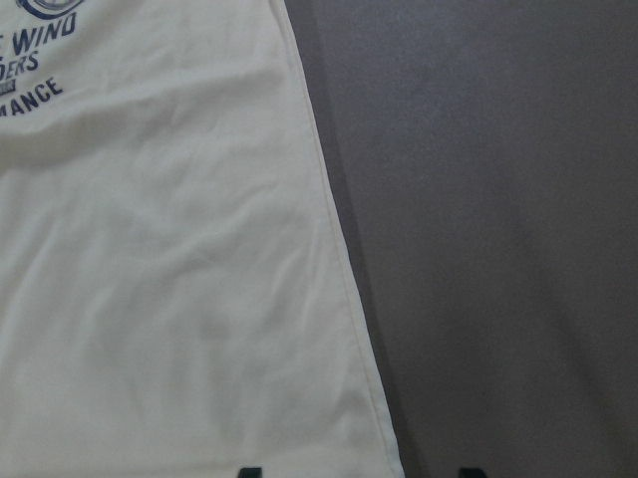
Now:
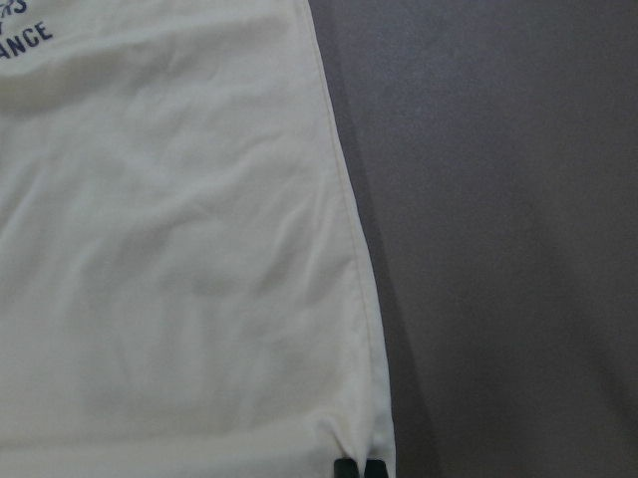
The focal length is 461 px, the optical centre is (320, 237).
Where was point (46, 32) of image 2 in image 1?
[56, 87]
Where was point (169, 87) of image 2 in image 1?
[173, 139]
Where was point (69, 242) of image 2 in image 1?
[84, 289]
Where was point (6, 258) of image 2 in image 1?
[27, 304]
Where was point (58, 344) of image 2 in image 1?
[77, 384]
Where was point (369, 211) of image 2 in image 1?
[359, 257]
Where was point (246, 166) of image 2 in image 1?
[245, 215]
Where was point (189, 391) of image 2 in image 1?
[197, 428]
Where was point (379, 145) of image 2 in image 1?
[368, 194]
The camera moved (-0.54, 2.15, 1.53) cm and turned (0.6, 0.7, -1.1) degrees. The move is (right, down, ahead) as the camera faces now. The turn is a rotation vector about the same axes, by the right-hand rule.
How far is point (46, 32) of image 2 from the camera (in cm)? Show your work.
Same point in image 1: (56, 87)
Lens distortion: small
Without the rotation = (56, 87) rotated by (-0.6, -0.7, 1.1) degrees = (52, 86)
Disparity in y = 86 − 32 = 54 px
Pixels from centre = 86 − 237 = -151 px
Depth = (focal length × move down − pixels from centre × move ahead) ÷ disparity = (461 × 2.15 − (-151) × 1.53) ÷ 54 = (991.15 − (-231.03)) ÷ 54 = 1222.18 ÷ 54 = 22.6 cm
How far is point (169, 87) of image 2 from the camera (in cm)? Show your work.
Same point in image 1: (173, 139)
Lens distortion: small
Without the rotation = (173, 139) rotated by (-0.6, -0.7, 1.1) degrees = (169, 141)
Disparity in y = 141 − 87 = 54 px
Pixels from centre = 141 − 237 = -96 px
Depth = (focal length × move down − pixels from centre × move ahead) ÷ disparity = (461 × 2.15 − (-96) × 1.53) ÷ 54 = (991.15 − (-146.88)) ÷ 54 = 1138.03 ÷ 54 = 21.1 cm
